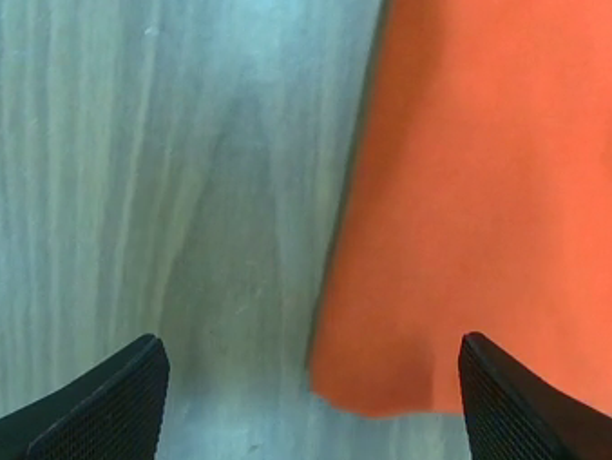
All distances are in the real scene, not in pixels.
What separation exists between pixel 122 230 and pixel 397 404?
3.28 inches

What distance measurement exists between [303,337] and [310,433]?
2.6 centimetres

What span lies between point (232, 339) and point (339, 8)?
8.5 centimetres

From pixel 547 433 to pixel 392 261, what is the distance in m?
0.09

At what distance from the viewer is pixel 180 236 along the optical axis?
173 millimetres

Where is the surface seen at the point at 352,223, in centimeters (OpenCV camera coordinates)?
(1.2, -0.1, 17.9)

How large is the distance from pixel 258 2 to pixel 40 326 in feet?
0.30

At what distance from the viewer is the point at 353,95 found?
0.18 m

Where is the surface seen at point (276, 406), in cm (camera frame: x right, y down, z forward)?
(-0.8, 4.6, 18.3)

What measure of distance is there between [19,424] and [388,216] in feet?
0.35

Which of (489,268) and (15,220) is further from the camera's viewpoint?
(489,268)

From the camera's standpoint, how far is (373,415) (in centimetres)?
18.7

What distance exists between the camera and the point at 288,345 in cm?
18.2

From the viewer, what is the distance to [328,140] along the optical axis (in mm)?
177

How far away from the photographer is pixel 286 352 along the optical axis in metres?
0.18

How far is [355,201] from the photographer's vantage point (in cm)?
17.9

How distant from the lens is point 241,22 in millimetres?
169

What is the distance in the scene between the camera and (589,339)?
0.643ft

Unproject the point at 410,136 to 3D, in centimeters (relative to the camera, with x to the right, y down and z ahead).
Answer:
(2.6, -2.3, 17.8)
